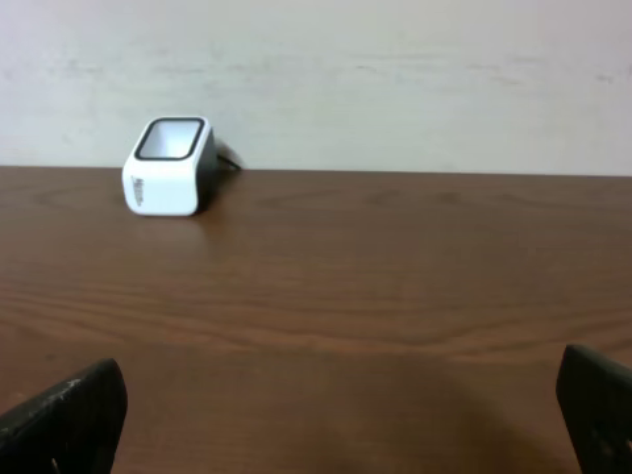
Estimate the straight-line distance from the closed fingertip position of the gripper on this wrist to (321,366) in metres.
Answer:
0.218

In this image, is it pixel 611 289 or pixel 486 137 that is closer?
pixel 611 289

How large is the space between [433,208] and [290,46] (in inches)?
10.37

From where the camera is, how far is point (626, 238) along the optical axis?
1.388ft

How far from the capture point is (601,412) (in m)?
0.080

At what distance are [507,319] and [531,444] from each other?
10.8 centimetres

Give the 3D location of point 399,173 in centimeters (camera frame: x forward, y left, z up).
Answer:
(58.4, -11.5, 8.8)

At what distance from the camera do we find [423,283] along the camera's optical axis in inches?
14.91

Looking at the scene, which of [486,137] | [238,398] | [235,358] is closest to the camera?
[238,398]

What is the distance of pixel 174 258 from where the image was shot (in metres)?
0.433

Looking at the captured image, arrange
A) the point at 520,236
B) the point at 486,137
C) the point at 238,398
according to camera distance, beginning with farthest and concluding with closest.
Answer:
the point at 486,137, the point at 520,236, the point at 238,398

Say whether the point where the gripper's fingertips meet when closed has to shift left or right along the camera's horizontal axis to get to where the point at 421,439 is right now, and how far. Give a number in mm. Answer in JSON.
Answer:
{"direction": "right", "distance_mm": 61}

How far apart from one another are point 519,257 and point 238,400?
289 millimetres

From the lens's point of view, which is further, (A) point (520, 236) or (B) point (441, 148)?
(B) point (441, 148)

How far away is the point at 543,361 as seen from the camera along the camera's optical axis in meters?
0.297

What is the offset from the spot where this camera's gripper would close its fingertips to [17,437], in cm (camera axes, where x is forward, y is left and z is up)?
(-2.9, 4.8, 0.4)

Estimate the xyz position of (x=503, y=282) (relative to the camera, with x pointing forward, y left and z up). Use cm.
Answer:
(37.5, -16.8, -4.1)

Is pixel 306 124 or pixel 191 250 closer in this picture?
pixel 191 250

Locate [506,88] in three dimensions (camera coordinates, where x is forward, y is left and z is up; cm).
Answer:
(51.5, -23.5, 18.2)

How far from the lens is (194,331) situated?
34.5cm

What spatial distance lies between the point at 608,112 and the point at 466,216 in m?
0.237

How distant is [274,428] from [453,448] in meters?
0.108

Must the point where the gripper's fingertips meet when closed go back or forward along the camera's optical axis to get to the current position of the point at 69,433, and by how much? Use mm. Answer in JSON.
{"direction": "back", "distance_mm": 18}

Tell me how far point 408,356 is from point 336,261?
0.132 meters

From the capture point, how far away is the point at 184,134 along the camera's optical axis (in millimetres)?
516

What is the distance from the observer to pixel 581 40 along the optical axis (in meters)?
0.477

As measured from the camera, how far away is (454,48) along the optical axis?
49.8 cm
